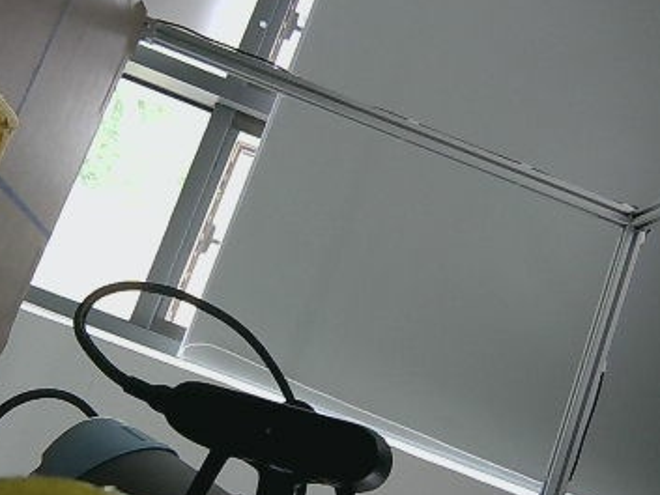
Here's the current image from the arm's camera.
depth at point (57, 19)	1.01m
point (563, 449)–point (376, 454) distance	1.18m
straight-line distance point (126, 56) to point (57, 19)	0.40m
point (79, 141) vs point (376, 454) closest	Point (376, 454)
